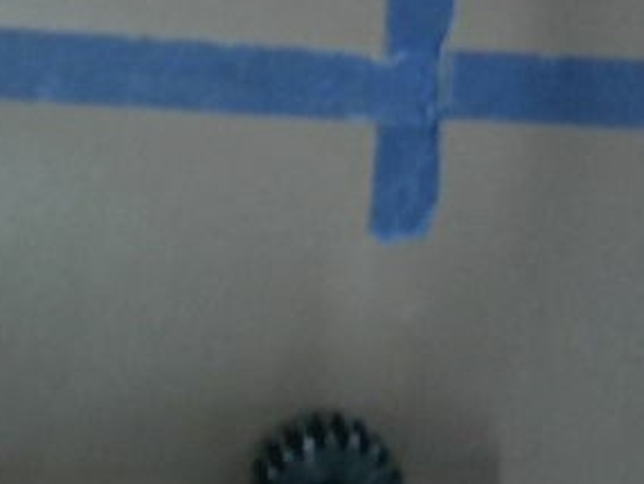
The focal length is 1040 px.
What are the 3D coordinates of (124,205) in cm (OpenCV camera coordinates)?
(-2.9, -0.5, 15.0)

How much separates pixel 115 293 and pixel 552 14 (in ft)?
0.247

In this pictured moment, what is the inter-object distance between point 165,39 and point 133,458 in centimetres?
6.2

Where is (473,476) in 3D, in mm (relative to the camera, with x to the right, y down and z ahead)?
(22, 35, 163)

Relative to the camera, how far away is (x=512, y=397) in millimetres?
162

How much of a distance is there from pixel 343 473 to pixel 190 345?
2.9cm

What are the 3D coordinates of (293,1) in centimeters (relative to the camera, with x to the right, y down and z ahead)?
(-0.4, -3.5, 14.9)

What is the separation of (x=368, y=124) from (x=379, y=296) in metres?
0.025

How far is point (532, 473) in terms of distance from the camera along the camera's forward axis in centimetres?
16.4

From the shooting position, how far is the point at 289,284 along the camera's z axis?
0.508 ft

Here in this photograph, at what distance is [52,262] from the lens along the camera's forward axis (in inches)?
5.88

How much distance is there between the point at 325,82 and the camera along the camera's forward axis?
15.1cm

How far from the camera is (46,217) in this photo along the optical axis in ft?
0.486

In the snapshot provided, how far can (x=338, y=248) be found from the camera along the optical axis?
155 mm

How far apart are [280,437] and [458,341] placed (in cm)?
3.0

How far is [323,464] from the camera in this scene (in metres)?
0.155

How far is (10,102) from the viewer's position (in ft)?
0.476

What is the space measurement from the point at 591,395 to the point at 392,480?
0.033m
